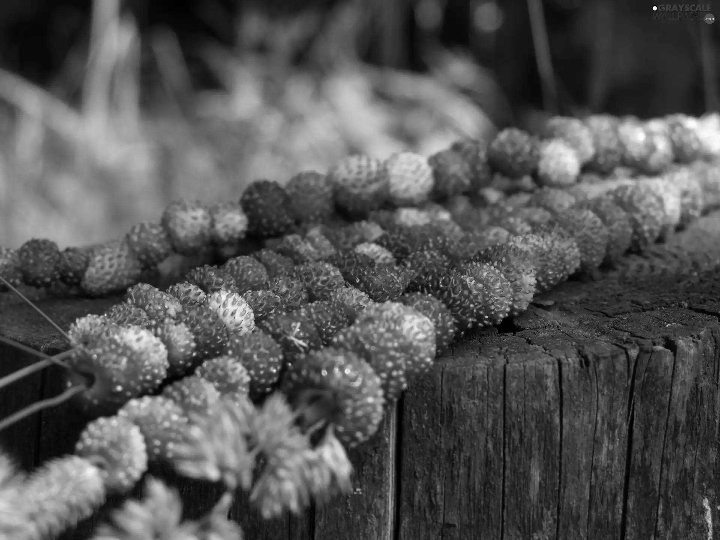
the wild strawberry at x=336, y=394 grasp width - 1.3 centimeters
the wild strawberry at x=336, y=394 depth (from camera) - 13.9 centimeters
